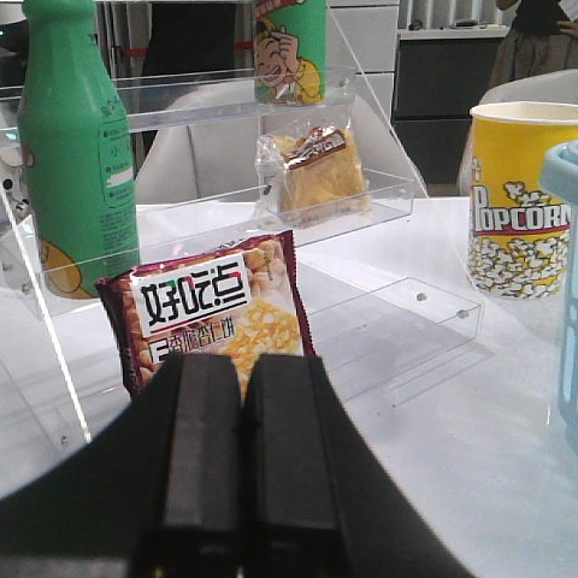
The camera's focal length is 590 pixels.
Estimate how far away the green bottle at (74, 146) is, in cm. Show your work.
True size ≈ 6.3 cm
Edges: (23, 154), (129, 138)
Size in the image = √((129 - 23)² + (154 - 138)²) = 107 px
Depth = focal length · true size / size in the image = 590 · 6.3 / 107 = 34.7 cm
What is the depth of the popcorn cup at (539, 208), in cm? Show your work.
True size ≈ 19.1 cm
Edges: (538, 297), (542, 103)
Size in the image = √((542 - 538)² + (297 - 103)²) = 194 px
Depth = focal length · true size / size in the image = 590 · 19.1 / 194 = 58.1 cm
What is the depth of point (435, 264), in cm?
68.2
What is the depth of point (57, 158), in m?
0.348
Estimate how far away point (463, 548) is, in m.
0.318
